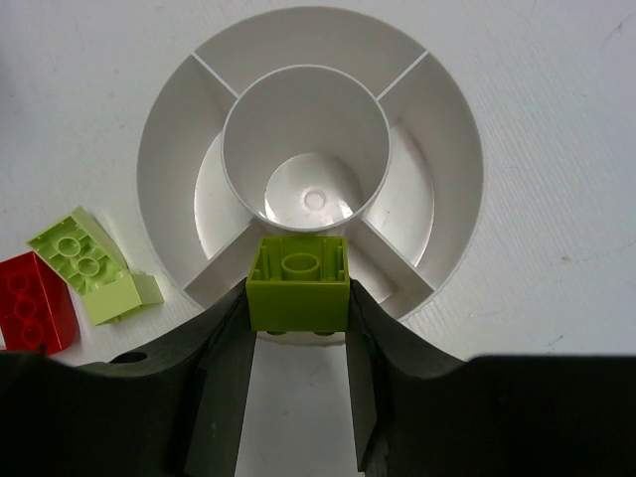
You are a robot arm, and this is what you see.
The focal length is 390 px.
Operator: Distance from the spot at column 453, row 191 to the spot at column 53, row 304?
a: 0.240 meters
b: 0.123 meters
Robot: a
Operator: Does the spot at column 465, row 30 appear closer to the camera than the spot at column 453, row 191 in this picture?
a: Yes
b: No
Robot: b
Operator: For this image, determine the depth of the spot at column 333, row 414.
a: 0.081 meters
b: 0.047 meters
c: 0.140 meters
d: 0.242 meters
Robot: d
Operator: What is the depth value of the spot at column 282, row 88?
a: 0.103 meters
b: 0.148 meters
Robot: b
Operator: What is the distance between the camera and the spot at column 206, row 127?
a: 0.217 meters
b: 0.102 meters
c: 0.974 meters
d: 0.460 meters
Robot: a
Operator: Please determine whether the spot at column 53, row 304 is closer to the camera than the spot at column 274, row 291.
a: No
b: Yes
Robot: a
